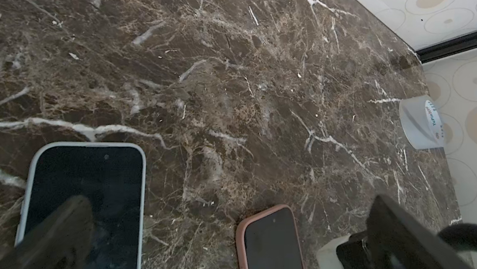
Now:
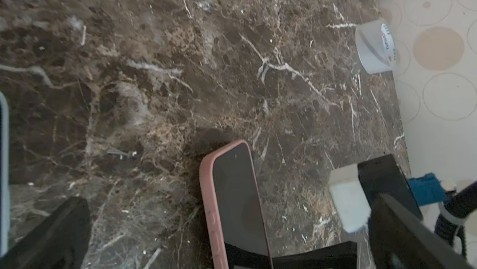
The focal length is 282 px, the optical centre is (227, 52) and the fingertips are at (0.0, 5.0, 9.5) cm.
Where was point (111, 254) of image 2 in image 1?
out of view
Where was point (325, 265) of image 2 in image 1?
out of view
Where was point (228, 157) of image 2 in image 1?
[265, 221]
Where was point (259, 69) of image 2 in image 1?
[306, 140]
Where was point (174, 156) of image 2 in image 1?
[239, 209]
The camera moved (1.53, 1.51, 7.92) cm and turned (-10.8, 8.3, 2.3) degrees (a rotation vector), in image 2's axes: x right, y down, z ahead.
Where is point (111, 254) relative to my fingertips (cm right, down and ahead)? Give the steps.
In image 1: out of view, so can't triangulate
Estimated depth: about 16.6 cm
Right of the camera: about -6.9 cm
Down from the camera: about 11.2 cm
Offset = (right, down, depth) - fingertips = (-6.9, 11.2, 16.6) - (0.0, 5.0, 9.5) = (-6.9, 6.2, 7.1) cm
Would closing now pinch that exact spot? no
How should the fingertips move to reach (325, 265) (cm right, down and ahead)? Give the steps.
In image 1: out of view, so can't triangulate
Estimated depth: about 22.8 cm
Right of the camera: about 8.0 cm
Down from the camera: about 16.1 cm
Offset = (right, down, depth) - fingertips = (8.0, 16.1, 22.8) - (0.0, 5.0, 9.5) = (8.0, 11.1, 13.3) cm
Would closing now pinch that exact spot? no
